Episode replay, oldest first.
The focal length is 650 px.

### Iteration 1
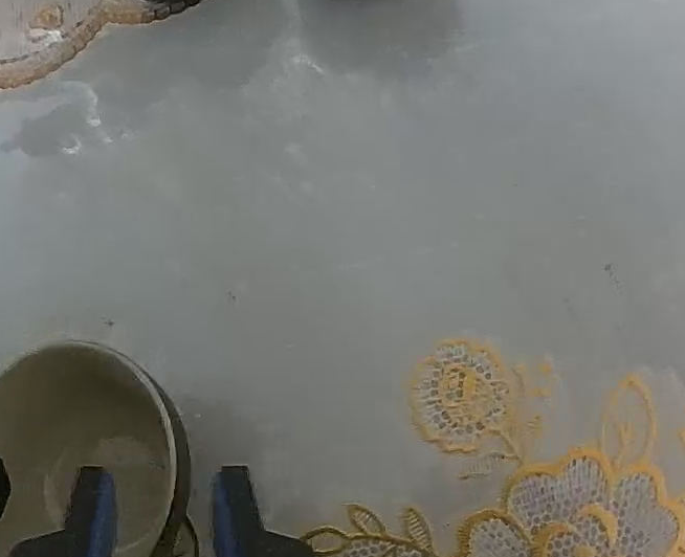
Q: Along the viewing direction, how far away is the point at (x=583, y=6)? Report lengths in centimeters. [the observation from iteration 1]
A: 18.4 centimetres
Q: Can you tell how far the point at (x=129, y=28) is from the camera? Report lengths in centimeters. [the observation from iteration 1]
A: 21.7 centimetres

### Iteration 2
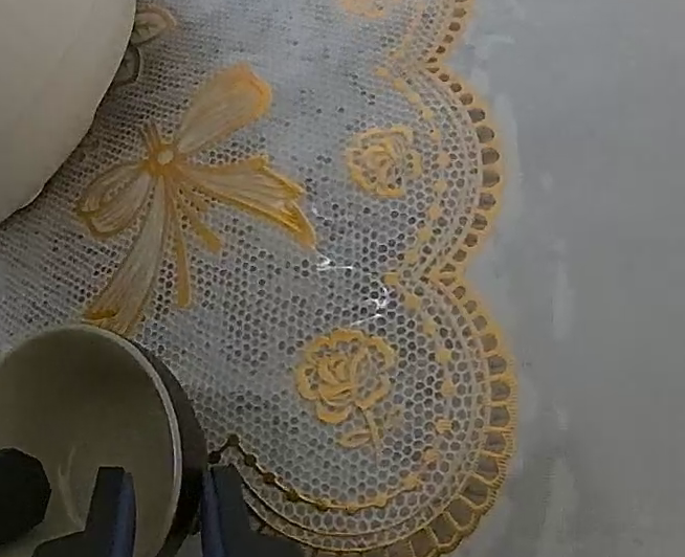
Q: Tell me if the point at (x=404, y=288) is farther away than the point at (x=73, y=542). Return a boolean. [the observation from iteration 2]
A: true
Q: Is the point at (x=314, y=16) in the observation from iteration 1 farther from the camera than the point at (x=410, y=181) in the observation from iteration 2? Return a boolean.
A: true
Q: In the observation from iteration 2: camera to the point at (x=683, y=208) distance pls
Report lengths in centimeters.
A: 13.6 centimetres
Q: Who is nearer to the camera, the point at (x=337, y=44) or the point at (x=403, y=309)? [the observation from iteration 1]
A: the point at (x=403, y=309)
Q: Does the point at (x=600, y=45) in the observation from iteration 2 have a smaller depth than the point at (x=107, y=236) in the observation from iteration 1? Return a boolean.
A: true
